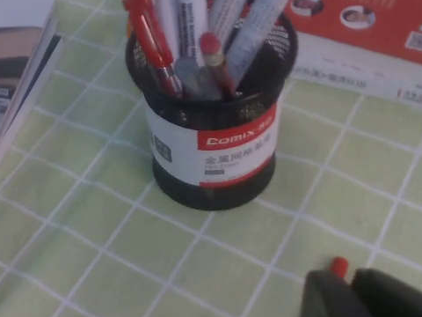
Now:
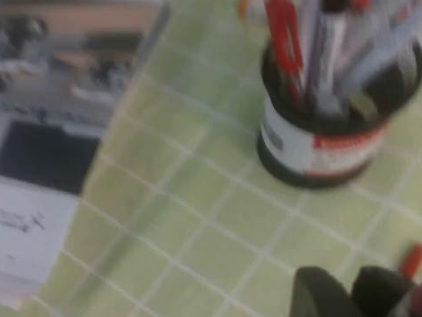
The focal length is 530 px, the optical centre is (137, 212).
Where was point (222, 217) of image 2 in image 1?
[120, 247]
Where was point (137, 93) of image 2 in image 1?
[28, 124]
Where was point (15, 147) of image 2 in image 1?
out of view
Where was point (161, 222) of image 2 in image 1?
[50, 257]
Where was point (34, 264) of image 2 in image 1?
out of view
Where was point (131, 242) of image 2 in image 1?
[15, 283]
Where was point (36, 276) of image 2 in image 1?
out of view
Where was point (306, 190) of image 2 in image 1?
[211, 210]
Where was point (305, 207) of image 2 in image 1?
[211, 228]
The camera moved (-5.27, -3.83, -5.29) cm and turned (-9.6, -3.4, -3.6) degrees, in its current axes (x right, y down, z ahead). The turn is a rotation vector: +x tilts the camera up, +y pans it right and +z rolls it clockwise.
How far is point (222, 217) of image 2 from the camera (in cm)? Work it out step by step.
Same point in image 1: (120, 247)
Lens distortion: small
With the camera's turn undone = (120, 247) rotated by (9.6, 3.4, 3.6) degrees = (152, 158)
Parallax in x = 152 - 222 = -70 px
Pixels from centre = 152 - 137 = 15 px
Depth = (focal length × move right - pixels from centre × move ahead) / parallax = (530 × (-5.27) - 15 × (-5.29)) / (-70) = (-2793.1 - (-79.35)) / (-70) = -2713.75 / (-70) = 38.8 cm
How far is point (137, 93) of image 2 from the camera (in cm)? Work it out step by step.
Same point in image 1: (28, 124)
Lens distortion: small
With the camera's turn undone = (28, 124) rotated by (9.6, 3.4, 3.6) degrees = (65, 25)
Parallax in x = 65 - 137 = -72 px
Pixels from centre = 65 - 137 = -72 px
Depth = (focal length × move right - pixels from centre × move ahead) / parallax = (530 × (-5.27) - (-72) × (-5.29)) / (-72) = (-2793.1 - 380.88) / (-72) = -3173.98 / (-72) = 44.1 cm
